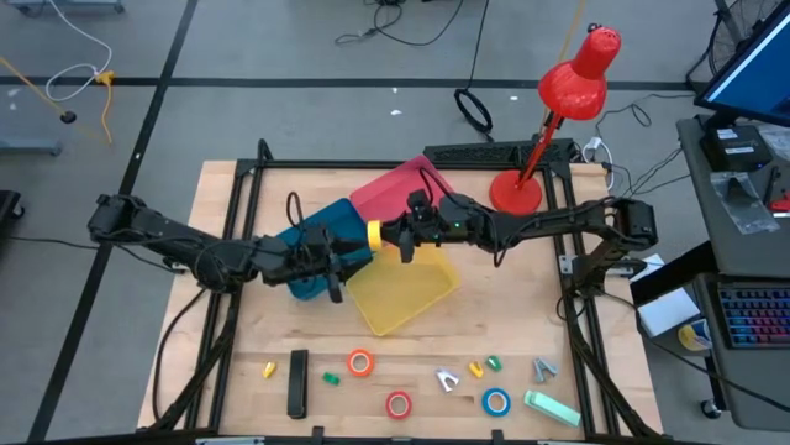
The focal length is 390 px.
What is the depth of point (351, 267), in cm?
76.6
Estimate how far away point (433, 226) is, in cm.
77.8
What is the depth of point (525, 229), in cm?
73.5
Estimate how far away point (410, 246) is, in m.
0.72
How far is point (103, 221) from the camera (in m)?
0.69
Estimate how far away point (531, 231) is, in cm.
72.5
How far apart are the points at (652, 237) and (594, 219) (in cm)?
10.3
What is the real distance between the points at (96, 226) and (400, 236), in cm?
53.5
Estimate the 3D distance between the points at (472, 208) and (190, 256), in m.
0.61
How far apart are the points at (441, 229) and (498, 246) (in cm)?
11.4
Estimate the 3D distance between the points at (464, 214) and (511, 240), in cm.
11.5
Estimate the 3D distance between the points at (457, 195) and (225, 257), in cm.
44.4
